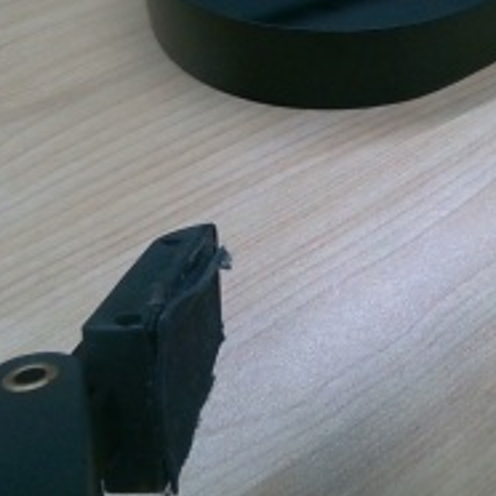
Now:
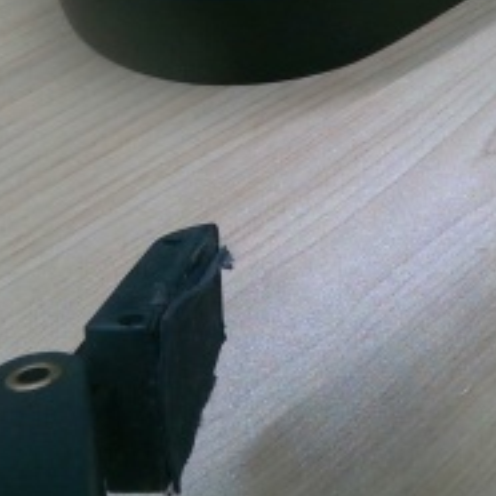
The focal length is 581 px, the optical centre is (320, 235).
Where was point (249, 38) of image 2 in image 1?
[331, 68]
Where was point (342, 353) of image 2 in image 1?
[412, 356]
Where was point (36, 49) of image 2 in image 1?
[127, 63]
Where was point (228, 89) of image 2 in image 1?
[304, 112]
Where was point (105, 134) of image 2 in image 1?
[192, 145]
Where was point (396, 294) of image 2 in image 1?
[460, 308]
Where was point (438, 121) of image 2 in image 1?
out of view
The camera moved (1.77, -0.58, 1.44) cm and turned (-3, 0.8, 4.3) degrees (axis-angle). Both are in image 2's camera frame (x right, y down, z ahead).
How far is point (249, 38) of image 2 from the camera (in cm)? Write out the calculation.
Same point in image 1: (331, 68)
Lens distortion: small
With the camera's turn undone = (331, 68) rotated by (3, -0.8, -4.3) degrees = (309, 35)
Shift in x = 309 - 249 = 60 px
Pixels from centre = 309 - 320 = -11 px
Depth = (focal length * move right - pixels from centre * move ahead) / shift = (581 * 1.77 - (-11) * 1.44) / 60 = (1028.37 - (-15.84)) / 60 = 1044.21 / 60 = 17.4 cm
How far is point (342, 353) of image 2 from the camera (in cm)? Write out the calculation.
Same point in image 1: (412, 356)
Lens distortion: small
With the camera's turn undone = (412, 356) rotated by (3, -0.8, -4.3) degrees = (410, 318)
Shift in x = 410 - 342 = 68 px
Pixels from centre = 410 - 320 = 90 px
Depth = (focal length * move right - pixels from centre * move ahead) / shift = (581 * 1.77 - 90 * 1.44) / 68 = (1028.37 - 129.6) / 68 = 898.77 / 68 = 13.2 cm
